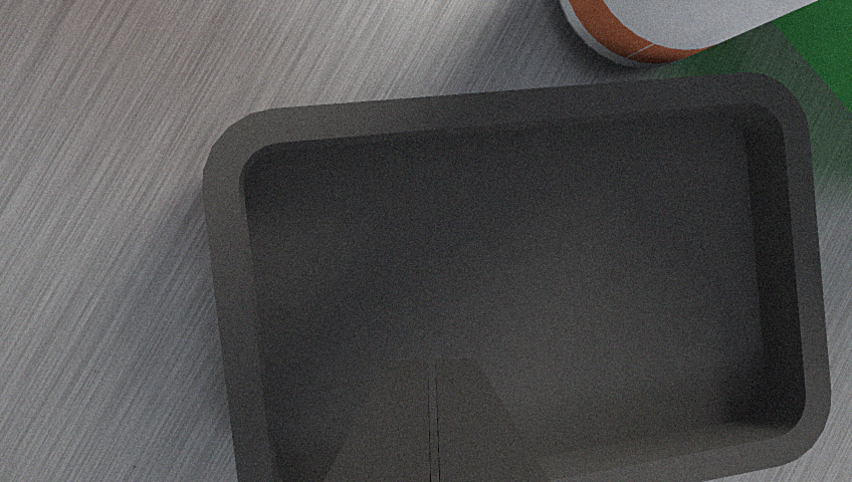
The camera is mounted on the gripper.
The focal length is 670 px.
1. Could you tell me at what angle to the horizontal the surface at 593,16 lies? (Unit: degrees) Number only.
90
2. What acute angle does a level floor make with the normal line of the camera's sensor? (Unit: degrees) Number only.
79
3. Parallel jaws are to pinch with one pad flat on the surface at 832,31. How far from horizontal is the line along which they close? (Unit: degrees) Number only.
0
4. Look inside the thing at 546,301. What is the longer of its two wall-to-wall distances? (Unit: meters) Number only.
0.142
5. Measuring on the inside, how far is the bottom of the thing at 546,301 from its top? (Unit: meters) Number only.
0.016
